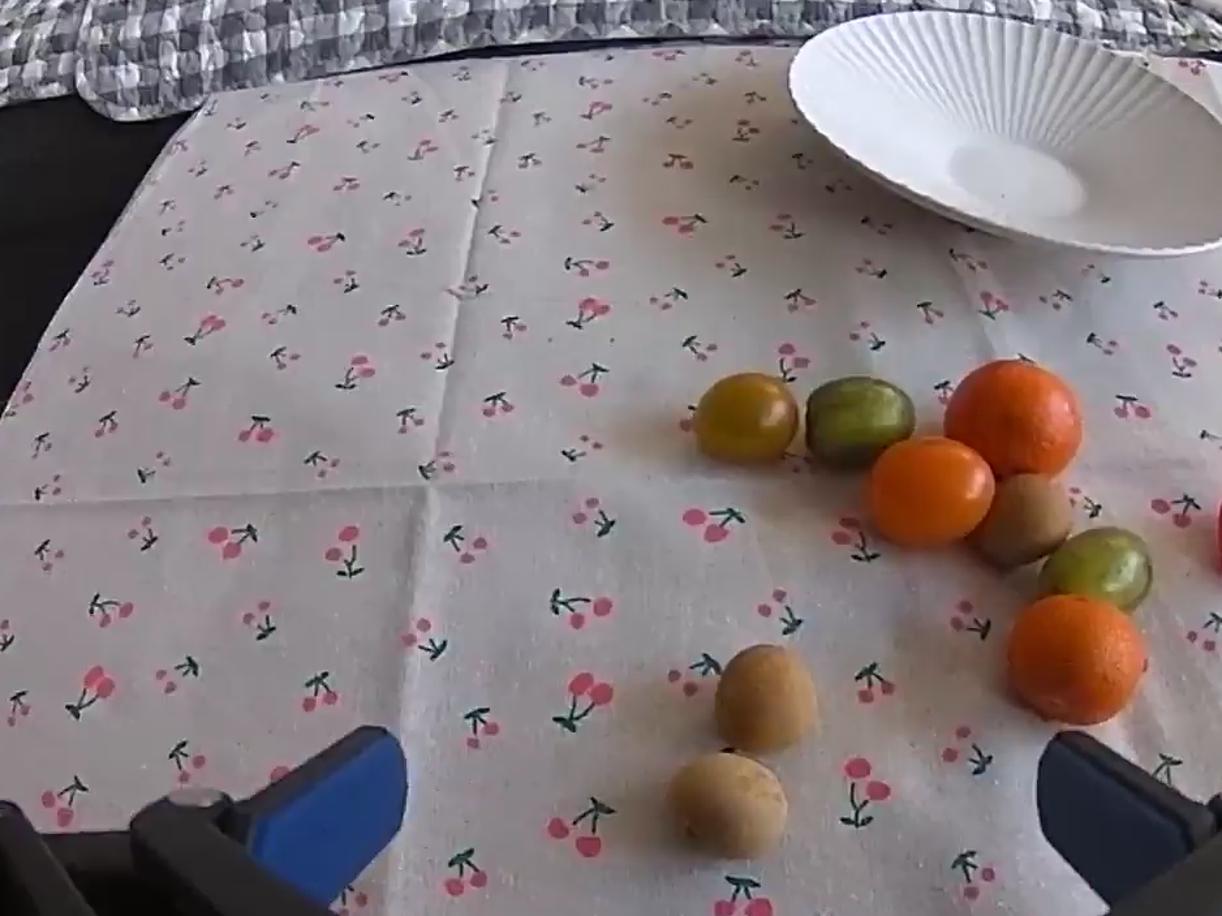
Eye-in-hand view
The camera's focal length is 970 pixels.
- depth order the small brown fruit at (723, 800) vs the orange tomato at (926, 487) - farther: the orange tomato
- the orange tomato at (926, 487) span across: 37mm
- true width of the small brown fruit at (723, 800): 29mm
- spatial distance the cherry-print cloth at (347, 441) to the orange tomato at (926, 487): 188mm
